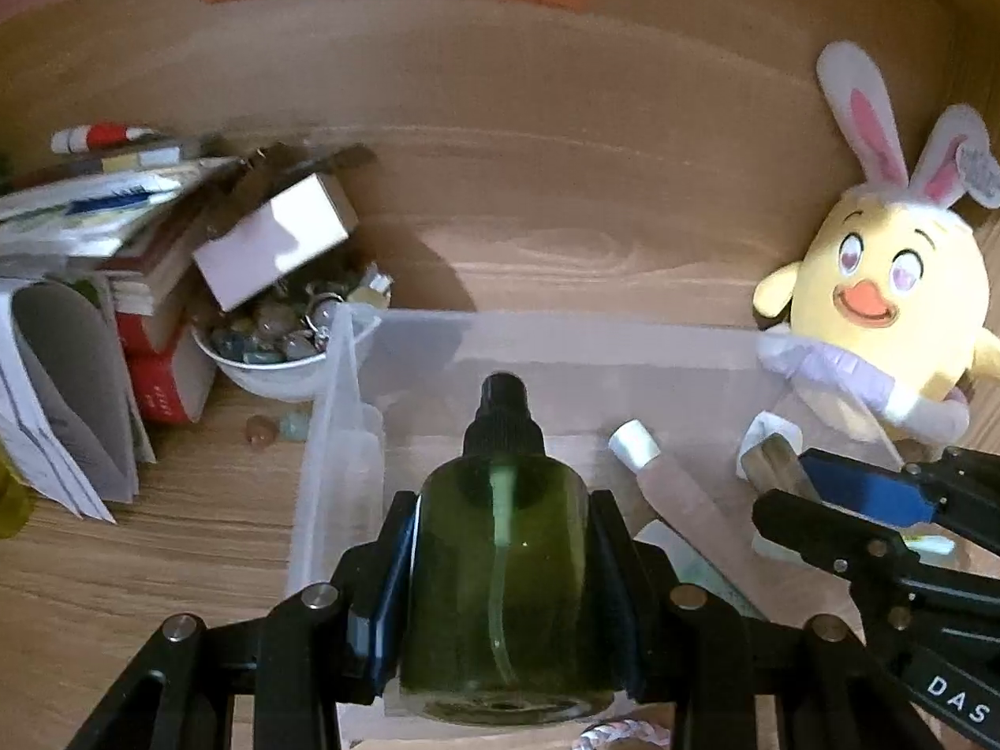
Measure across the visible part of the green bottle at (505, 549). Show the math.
True size ≈ 3.5 cm
Edges: (412, 561), (586, 539)
Size in the image = √((586 - 412)² + (561 - 539)²) = 175 px
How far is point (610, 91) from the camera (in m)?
0.240
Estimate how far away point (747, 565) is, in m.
0.195
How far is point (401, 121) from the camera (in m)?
0.236
